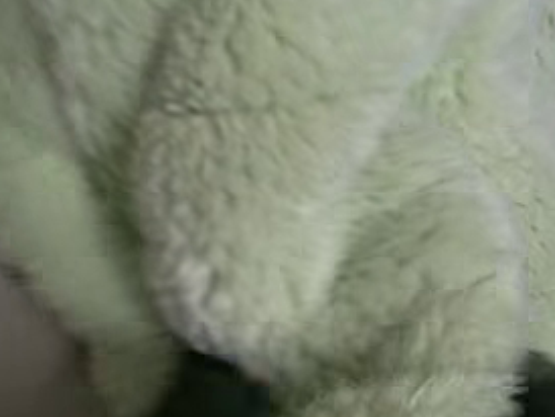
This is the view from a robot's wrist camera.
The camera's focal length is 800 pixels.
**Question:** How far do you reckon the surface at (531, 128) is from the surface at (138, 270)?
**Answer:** 6.0 cm

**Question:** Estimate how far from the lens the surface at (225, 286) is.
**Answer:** 7.2 cm

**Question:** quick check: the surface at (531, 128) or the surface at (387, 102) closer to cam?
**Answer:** the surface at (387, 102)

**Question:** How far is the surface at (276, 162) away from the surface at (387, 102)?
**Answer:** 1.5 cm

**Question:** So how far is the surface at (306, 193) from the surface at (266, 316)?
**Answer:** 1.2 cm

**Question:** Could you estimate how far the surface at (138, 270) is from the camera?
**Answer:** 7.8 cm

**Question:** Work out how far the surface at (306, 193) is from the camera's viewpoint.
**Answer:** 7.6 cm

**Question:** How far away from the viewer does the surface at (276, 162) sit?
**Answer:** 7.5 cm

